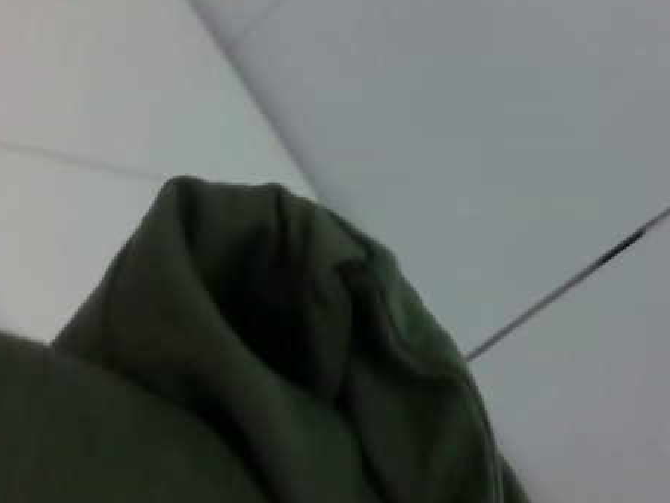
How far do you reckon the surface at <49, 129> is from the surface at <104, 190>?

Somewhere around 46 mm.

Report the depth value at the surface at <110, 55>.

The camera is 654 mm from the surface at <110, 55>.

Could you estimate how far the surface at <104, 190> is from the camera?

It's roughly 516 mm from the lens.

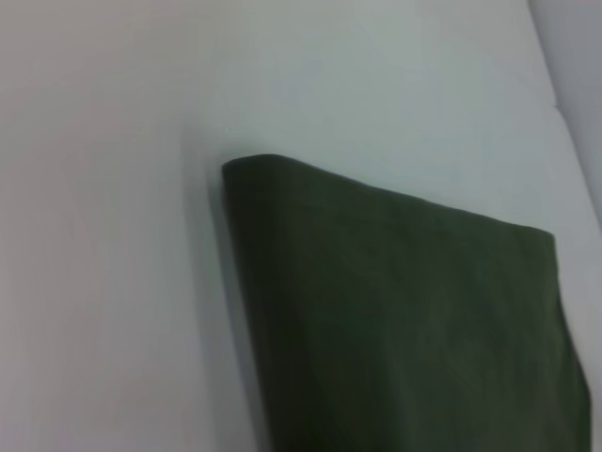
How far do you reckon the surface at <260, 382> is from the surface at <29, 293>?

Somewhere around 84 mm.

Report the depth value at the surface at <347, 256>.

The camera is 244 mm from the surface at <347, 256>.

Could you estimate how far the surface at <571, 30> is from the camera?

It's roughly 734 mm from the lens.

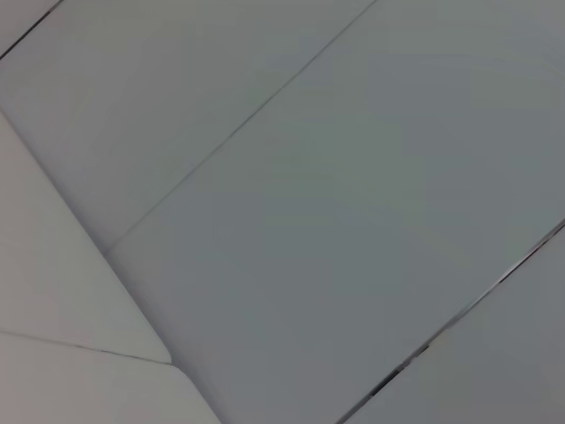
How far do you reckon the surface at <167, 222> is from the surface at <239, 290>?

Somewhere around 145 mm.

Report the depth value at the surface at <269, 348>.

The camera is 806 mm from the surface at <269, 348>.

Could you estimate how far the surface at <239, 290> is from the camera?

It's roughly 837 mm from the lens.

